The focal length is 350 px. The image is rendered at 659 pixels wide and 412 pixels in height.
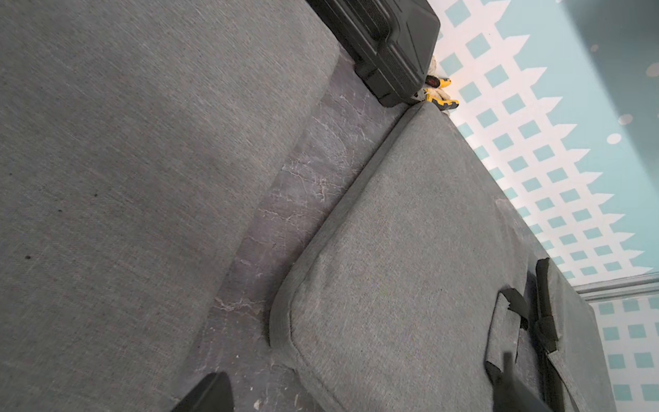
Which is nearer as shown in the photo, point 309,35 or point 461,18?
point 309,35

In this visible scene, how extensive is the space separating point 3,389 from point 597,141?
2.539 feet

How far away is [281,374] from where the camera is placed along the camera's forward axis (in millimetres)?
263

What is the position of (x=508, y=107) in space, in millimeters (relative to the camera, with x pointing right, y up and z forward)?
(326, 167, 607)

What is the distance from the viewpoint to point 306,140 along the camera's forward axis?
1.153ft

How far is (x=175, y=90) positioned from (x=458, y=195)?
355mm

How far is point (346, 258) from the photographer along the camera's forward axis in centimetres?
29.2

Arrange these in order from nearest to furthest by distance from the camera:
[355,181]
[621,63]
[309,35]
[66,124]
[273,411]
[66,124] → [273,411] → [309,35] → [355,181] → [621,63]

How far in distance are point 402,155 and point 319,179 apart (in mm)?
111

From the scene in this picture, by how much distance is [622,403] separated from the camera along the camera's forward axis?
681 millimetres

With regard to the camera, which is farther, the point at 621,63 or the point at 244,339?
the point at 621,63

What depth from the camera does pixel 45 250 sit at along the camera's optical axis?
168 mm

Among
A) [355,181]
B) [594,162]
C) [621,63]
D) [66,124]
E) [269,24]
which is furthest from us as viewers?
[594,162]

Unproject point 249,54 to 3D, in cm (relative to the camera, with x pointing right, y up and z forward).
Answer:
(-6.3, 11.4, 28.3)

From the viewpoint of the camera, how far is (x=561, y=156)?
2.087 feet

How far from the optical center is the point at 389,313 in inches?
11.95

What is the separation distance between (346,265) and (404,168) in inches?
5.89

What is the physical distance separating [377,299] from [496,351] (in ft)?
0.661

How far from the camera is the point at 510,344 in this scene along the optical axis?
0.431 m

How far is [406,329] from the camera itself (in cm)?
31.1

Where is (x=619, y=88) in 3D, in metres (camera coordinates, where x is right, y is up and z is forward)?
(0.468, 0.178, 0.524)

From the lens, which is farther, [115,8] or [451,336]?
[451,336]

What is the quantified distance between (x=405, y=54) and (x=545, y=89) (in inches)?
12.60
